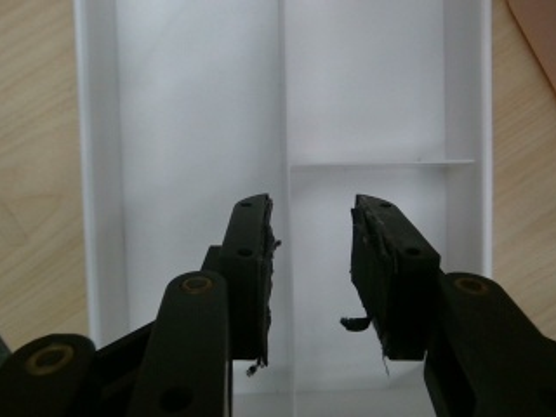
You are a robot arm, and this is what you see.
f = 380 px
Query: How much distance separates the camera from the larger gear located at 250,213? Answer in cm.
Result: I can't tell, because I don't see any larger gear.
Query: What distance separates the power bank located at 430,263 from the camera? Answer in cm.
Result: I can't tell, because I don't see any power bank.
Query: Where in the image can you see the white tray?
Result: 191,105
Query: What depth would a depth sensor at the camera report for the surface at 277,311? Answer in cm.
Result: 17.6 centimeters from the camera.
